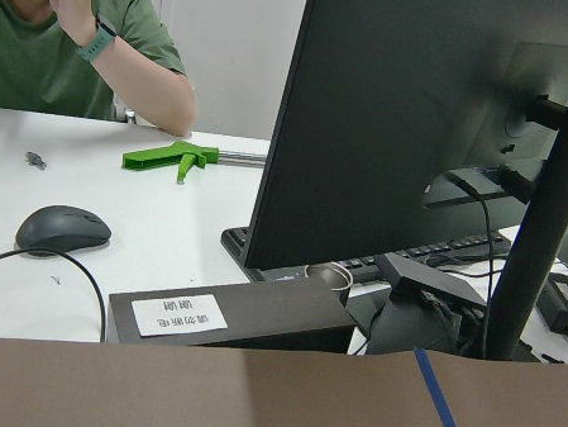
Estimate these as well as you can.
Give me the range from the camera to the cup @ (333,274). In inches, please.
26.7

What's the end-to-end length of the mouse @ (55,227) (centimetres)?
10.3

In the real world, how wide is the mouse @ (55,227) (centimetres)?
5.7

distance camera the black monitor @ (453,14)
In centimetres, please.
44.7

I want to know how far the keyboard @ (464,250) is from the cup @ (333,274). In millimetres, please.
274

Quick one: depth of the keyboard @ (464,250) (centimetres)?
85.2

